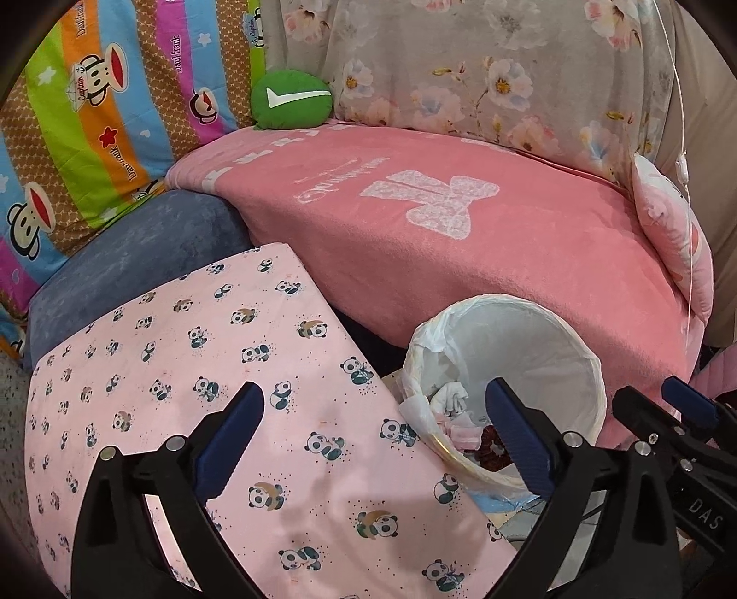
Which is nearer to us in this shot, the surface at <577, 118> or the pink panda-print cloth at <231, 360>?
Answer:
pink panda-print cloth at <231, 360>
Which is nearer to us in this shot, the surface at <582, 325> or the surface at <396, 524>?
Answer:
surface at <396, 524>
Which is nearer to us in this shot, the surface at <426, 501> or the surface at <535, 211>?
Answer:
surface at <426, 501>
If you stretched a string from the surface at <535, 211> straight to the pink panda-print cloth at <231, 360>, how long would it be, in millimeters? Digits only.
Answer:
569
